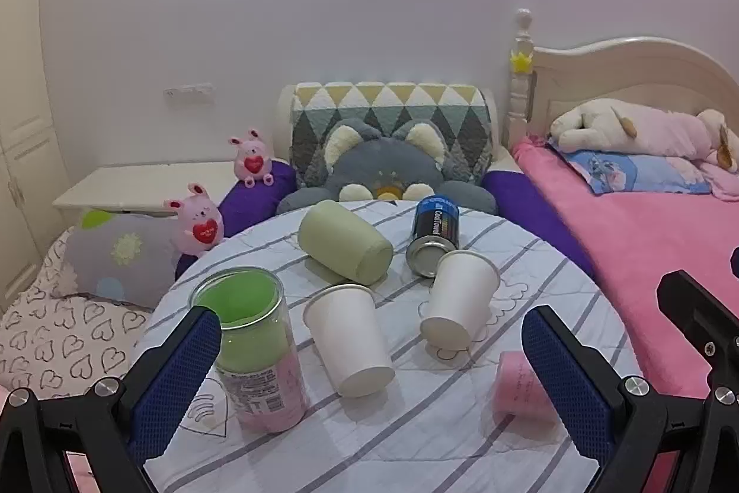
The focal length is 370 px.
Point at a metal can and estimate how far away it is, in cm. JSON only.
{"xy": [437, 216], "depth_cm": 46.0}
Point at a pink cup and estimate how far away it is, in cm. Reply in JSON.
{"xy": [520, 395], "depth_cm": 24.4}
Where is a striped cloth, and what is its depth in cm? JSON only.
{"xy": [401, 483], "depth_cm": 21.7}
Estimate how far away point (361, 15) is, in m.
1.156
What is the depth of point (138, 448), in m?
0.057
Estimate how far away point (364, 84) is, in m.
1.225
